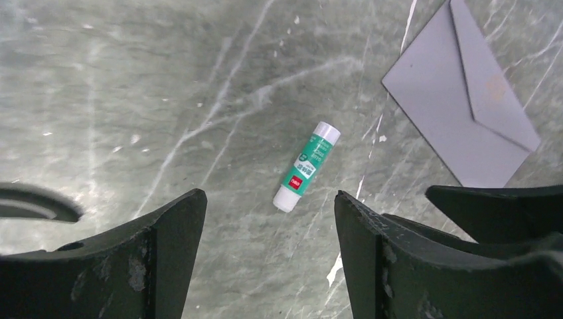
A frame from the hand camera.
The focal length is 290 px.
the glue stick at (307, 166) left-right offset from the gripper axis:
2.6 cm to the right
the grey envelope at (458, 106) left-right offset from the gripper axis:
18.3 cm to the right
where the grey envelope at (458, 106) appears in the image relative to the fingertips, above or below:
above
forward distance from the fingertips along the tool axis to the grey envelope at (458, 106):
14.4 cm
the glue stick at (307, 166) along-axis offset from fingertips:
5.7 cm
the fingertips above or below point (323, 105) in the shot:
below
